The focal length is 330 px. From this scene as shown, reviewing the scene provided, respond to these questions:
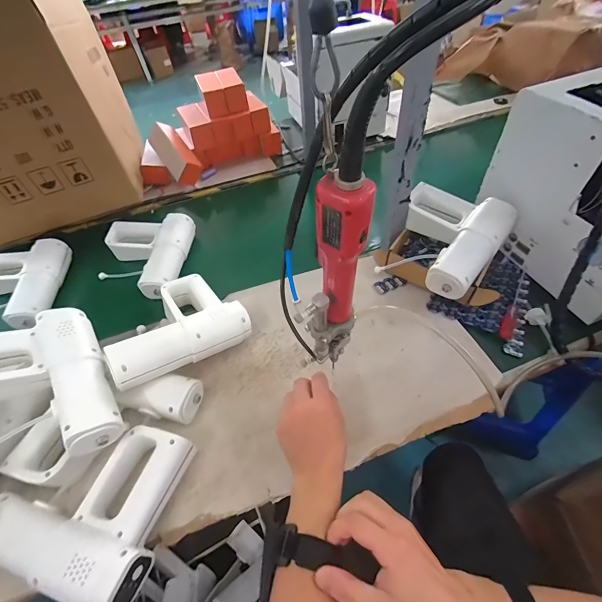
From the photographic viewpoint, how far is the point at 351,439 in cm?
48.0

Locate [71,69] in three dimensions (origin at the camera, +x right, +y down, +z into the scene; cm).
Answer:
(-42.9, -43.3, 61.8)

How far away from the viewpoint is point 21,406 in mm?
475

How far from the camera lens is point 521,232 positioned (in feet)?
1.956

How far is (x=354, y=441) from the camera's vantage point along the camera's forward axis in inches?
18.84

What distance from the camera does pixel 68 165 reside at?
70.0 centimetres

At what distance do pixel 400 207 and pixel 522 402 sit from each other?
2.655ft

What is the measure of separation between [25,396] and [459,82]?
1489mm

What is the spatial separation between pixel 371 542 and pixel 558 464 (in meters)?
1.082

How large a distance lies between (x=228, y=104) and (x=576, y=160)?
0.788 meters

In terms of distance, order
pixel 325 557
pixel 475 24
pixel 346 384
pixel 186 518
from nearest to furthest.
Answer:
pixel 325 557 → pixel 186 518 → pixel 346 384 → pixel 475 24

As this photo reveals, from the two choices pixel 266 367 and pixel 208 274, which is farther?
pixel 208 274

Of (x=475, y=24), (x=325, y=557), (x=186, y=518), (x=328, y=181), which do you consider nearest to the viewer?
(x=328, y=181)

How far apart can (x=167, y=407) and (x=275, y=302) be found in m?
0.261

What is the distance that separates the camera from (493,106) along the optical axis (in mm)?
1066

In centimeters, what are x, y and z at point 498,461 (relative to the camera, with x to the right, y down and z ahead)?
(65.2, 53.0, 109.0)

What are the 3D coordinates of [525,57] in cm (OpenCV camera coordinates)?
(67.3, -73.0, 98.8)

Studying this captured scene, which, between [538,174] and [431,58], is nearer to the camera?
[431,58]

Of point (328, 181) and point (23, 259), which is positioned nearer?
point (328, 181)

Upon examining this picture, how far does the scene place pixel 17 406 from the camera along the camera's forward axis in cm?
47.2

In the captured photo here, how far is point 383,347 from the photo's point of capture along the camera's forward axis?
1.791 feet

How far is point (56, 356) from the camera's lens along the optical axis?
1.423 feet

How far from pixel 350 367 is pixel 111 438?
0.341m
